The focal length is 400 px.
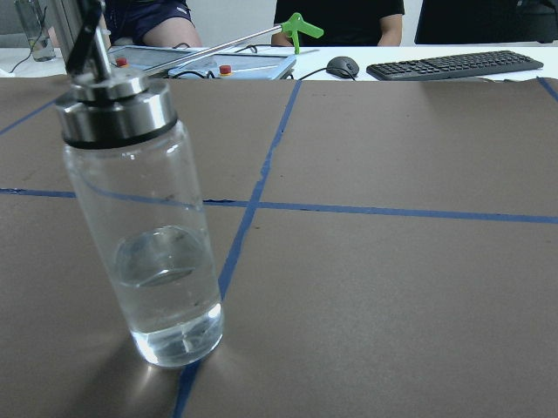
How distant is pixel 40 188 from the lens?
1.441 ft

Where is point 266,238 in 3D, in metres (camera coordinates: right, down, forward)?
(-0.012, 0.027, 0.357)

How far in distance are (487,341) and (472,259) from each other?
8.1cm

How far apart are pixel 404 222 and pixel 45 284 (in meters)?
0.307

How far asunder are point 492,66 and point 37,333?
1125 mm

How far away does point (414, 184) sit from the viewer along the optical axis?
0.424 m

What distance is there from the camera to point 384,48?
1290 millimetres

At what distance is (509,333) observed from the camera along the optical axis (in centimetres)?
26.7

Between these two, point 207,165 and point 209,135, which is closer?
point 207,165

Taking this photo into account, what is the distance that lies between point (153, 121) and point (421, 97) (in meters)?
0.551

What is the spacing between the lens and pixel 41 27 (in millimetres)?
1273

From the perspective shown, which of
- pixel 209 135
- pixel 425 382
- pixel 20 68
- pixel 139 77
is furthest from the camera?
pixel 20 68

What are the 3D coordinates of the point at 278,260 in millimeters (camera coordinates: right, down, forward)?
(-1, 44, 331)

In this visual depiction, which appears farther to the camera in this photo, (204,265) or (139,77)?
(204,265)

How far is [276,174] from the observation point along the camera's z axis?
0.450 metres

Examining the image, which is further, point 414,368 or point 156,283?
point 414,368

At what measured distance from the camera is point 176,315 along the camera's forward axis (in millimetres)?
230

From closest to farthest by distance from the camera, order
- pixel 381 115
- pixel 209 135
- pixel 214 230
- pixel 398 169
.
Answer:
pixel 214 230 → pixel 398 169 → pixel 209 135 → pixel 381 115

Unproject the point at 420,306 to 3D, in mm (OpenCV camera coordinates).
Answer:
(100, 71, 287)

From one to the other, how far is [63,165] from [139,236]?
0.349 m

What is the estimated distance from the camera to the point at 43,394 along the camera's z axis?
0.240 m

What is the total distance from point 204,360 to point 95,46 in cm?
18.8

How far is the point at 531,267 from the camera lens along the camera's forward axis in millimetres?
317
